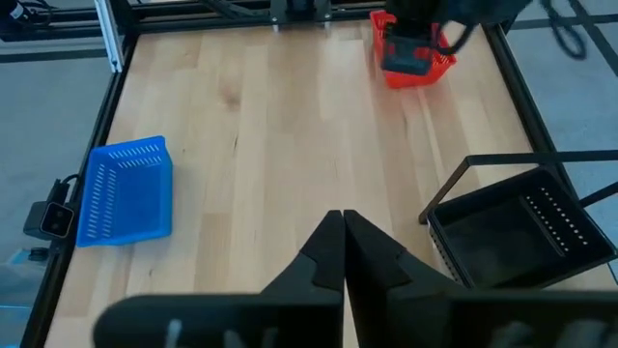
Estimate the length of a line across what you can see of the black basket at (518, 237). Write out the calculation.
Physical size ≈ 17.7 cm
Edges: (430, 223), (590, 218)
Size in the image = √((590 − 430)² + (223 − 218)²) = 160 px
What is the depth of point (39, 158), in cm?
153.8
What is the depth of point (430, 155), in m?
0.502
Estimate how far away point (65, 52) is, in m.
1.864
